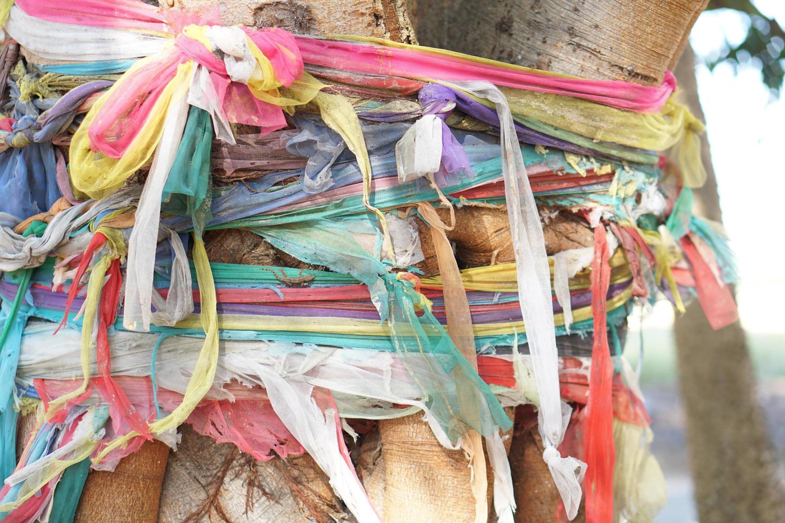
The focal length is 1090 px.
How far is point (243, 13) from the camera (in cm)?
141.8
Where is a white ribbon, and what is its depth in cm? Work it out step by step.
Position in the image: (150, 219)
Endpoints: (130, 329), (188, 82)
Apparent size = sqrt((188 - 130)^2 + (329 - 82)^2) = 254 px
True size ≈ 30.9 cm
Depth = focal length * true size / apparent size = 1090 * 30.9 / 254 = 132.6 cm
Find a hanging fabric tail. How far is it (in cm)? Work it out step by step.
Position in the image: (105, 355)
Endpoints: (110, 264), (133, 429)
Apparent size = sqrt((133 - 110)^2 + (429 - 264)^2) = 167 px
True size ≈ 21.7 cm
Depth = focal length * true size / apparent size = 1090 * 21.7 / 167 = 141.6 cm
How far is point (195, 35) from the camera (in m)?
1.347
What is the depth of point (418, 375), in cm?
140.4
